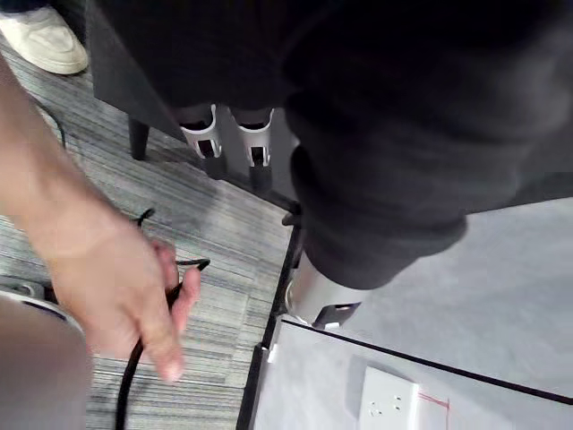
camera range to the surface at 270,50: 55mm
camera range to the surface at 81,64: 520mm
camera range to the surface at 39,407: 79mm
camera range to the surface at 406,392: 369mm
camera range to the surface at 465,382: 319mm
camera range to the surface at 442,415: 326mm
